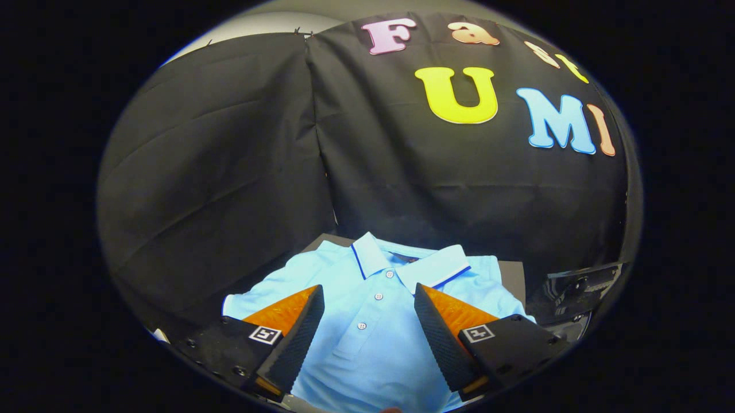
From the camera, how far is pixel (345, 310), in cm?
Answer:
Estimated at 18.0cm.
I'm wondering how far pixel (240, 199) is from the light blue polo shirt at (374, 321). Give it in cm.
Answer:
That's roughly 61.4cm.
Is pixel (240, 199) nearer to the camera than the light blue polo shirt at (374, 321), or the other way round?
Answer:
The light blue polo shirt at (374, 321) is closer.
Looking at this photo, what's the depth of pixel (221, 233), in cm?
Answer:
Approximately 49.2cm.
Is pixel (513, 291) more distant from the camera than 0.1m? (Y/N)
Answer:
Y
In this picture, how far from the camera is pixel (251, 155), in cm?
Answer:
About 52.1cm from the camera.
